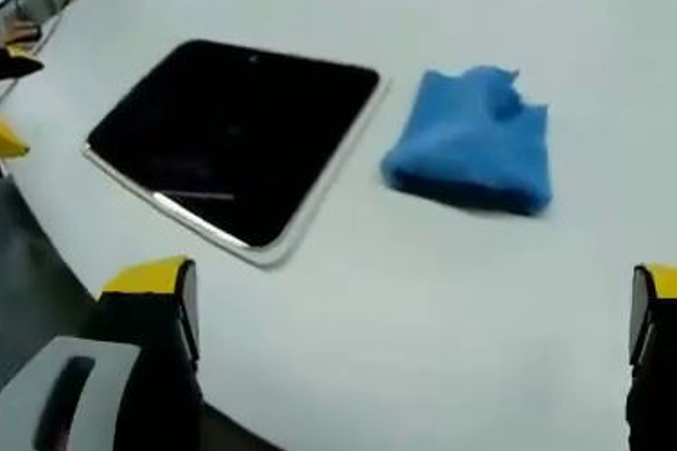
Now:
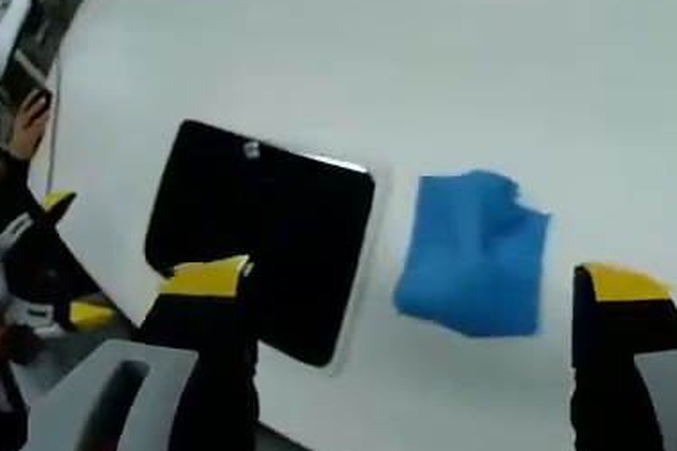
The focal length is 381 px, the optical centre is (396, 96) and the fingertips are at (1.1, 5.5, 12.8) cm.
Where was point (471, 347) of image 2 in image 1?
[472, 230]
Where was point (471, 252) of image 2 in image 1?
[475, 118]
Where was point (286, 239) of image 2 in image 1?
[267, 121]
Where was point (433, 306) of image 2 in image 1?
[429, 167]
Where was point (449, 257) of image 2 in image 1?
[453, 119]
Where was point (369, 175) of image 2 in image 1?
[374, 71]
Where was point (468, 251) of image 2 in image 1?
[472, 116]
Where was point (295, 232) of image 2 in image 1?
[281, 111]
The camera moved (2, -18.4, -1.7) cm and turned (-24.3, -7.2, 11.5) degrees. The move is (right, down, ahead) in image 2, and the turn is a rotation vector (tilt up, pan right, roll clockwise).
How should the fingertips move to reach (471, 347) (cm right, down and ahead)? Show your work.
Match in image 1: (472, 230)
Lens distortion: too large to triangulate
Depth by eye ~ 20.3 cm
Right of the camera ~ 4.8 cm
Down from the camera ~ 16.2 cm
From the fingertips = (right, down, depth) - fingertips = (4.8, 16.2, 20.3) - (1.1, 5.5, 12.8) = (3.7, 10.7, 7.5) cm
Between the fingers? no
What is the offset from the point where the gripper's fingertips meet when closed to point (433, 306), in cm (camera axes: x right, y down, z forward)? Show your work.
Match in image 1: (429, 167)
Lens distortion: too large to triangulate
Depth by eye ~ 20.5 cm
Right of the camera ~ 2.3 cm
Down from the camera ~ 12.7 cm
From the fingertips = (right, down, depth) - fingertips = (2.3, 12.7, 20.5) - (1.1, 5.5, 12.8) = (1.2, 7.2, 7.7) cm
Between the fingers? no
